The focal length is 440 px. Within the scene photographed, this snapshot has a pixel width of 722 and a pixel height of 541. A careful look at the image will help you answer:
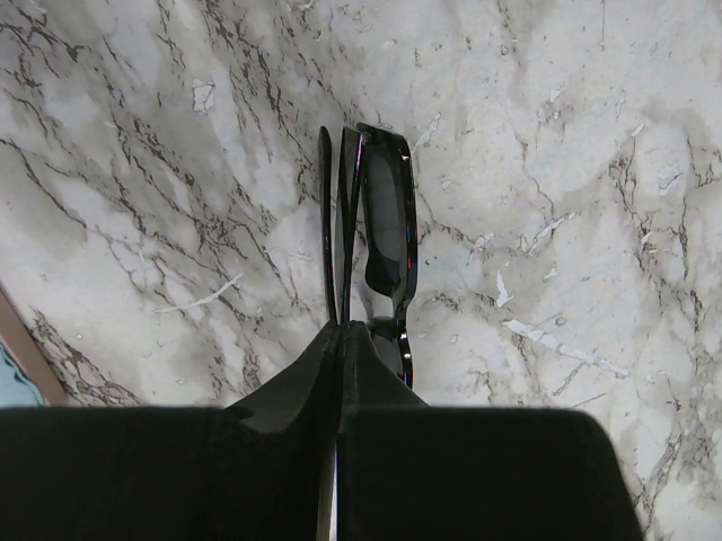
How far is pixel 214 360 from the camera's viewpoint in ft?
0.687

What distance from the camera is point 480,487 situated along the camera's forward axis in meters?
0.031

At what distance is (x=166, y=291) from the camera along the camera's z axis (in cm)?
19.1

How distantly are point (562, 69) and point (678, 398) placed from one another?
220 millimetres

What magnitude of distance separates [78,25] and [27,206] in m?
0.070

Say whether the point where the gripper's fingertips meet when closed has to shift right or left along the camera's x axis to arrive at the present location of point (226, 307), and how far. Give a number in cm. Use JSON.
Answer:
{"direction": "left", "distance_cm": 5.5}

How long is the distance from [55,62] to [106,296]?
9.1 cm

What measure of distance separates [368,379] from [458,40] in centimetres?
13.8

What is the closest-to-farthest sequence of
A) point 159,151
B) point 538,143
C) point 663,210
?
point 159,151
point 538,143
point 663,210

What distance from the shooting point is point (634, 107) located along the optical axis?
188mm

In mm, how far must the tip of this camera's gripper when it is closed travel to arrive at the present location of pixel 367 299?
59

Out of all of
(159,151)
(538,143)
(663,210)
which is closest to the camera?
(159,151)

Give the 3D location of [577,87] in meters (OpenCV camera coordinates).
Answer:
(0.087, -0.078, 0.181)

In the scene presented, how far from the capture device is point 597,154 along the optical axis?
195mm

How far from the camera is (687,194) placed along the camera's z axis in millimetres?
211

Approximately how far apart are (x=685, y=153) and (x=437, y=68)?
12.6 centimetres

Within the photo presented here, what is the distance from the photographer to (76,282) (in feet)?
0.601

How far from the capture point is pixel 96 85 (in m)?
0.154

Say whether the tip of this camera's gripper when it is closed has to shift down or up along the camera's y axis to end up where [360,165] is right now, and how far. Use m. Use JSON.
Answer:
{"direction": "up", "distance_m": 0.052}

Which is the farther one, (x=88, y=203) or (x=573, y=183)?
(x=573, y=183)

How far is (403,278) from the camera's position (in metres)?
0.159

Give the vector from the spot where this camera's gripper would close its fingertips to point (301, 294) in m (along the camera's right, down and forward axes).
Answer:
(-0.022, -0.010, 0.053)

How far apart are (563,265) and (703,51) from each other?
0.104 metres

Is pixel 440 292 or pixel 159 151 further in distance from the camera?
pixel 440 292

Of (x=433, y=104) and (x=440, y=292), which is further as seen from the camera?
(x=440, y=292)

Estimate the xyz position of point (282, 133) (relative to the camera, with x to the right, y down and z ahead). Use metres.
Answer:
(-0.032, -0.055, 0.171)

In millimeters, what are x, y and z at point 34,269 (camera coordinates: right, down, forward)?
(-135, -3, 179)
